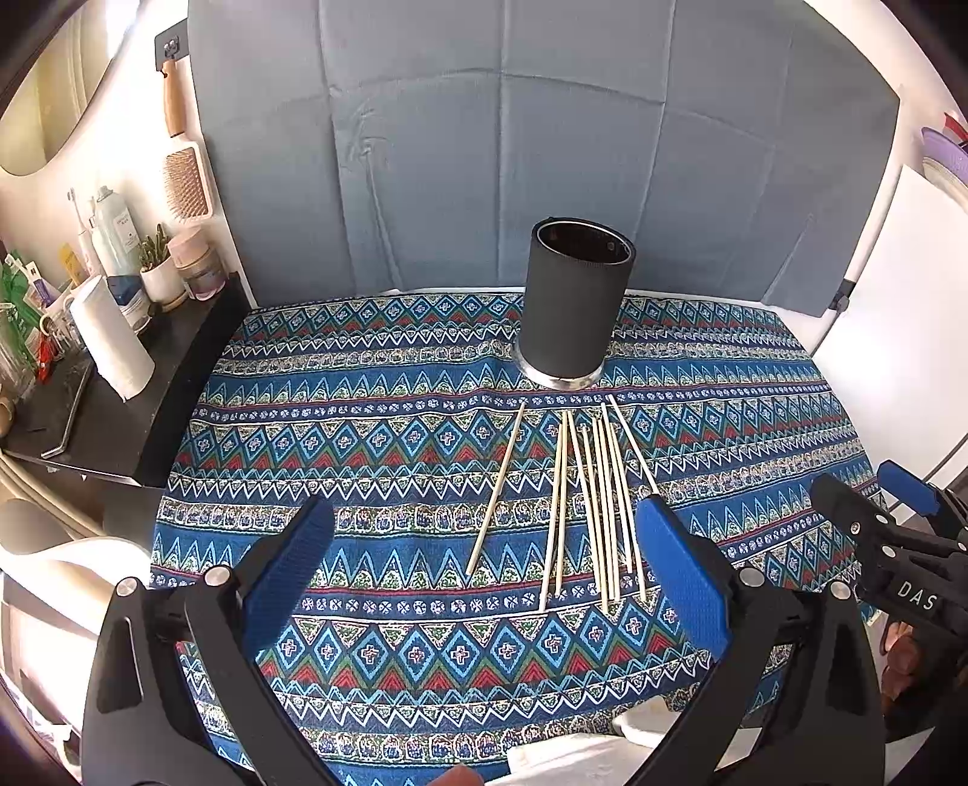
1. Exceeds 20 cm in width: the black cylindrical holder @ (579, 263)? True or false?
false
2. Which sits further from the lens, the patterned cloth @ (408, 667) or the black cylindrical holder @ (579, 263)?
the black cylindrical holder
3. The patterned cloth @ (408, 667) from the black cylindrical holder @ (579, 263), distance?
0.374 m
